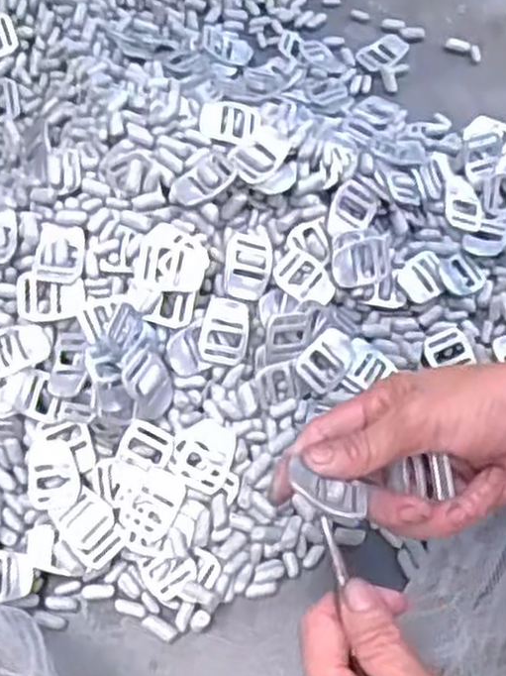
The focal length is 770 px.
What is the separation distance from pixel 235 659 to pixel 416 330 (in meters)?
0.23

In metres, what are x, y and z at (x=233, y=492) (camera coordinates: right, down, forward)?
(-0.012, 0.092, 0.455)

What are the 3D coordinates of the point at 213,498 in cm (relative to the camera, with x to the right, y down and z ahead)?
(-2.3, 9.4, 44.7)

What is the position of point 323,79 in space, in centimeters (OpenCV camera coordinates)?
(5.2, -19.2, 59.1)

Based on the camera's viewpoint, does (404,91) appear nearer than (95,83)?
No

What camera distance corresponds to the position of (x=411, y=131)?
1.893 feet

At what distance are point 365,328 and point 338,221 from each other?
0.237ft

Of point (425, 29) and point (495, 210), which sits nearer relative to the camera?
point (495, 210)

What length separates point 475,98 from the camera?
0.59 meters

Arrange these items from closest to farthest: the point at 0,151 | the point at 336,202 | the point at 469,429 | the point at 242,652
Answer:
the point at 469,429 → the point at 242,652 → the point at 336,202 → the point at 0,151

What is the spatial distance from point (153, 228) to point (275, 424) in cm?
13.9

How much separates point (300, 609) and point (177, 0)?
45.8cm

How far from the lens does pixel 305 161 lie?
489 mm

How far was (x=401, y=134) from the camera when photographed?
573 mm

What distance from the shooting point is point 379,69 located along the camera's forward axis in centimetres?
60.4

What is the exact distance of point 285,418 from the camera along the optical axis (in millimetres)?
474

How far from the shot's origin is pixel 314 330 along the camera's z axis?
484 mm

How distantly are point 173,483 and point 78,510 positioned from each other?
0.191 feet

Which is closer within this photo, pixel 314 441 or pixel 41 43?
pixel 314 441

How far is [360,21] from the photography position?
626 millimetres

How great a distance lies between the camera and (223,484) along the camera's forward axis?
452 mm

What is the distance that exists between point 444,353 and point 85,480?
0.25 meters

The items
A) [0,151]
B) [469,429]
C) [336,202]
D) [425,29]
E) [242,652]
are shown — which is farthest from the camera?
[425,29]
